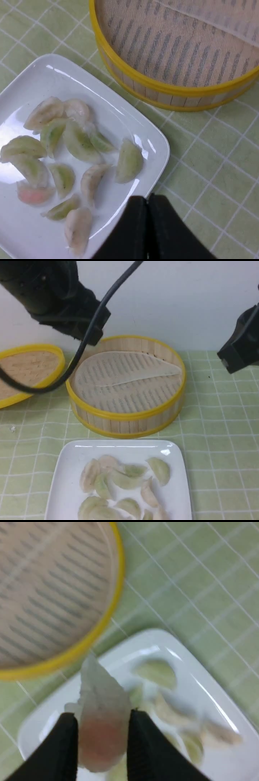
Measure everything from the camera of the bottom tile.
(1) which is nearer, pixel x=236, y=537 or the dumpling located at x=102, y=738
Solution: the dumpling located at x=102, y=738
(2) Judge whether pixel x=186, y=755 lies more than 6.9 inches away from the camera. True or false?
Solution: true
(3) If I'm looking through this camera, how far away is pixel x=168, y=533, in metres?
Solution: 0.456 metres
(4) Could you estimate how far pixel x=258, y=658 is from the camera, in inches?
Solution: 17.6 inches
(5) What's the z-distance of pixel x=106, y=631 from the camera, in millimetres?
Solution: 420 millimetres
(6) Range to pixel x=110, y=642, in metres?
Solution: 0.418 metres
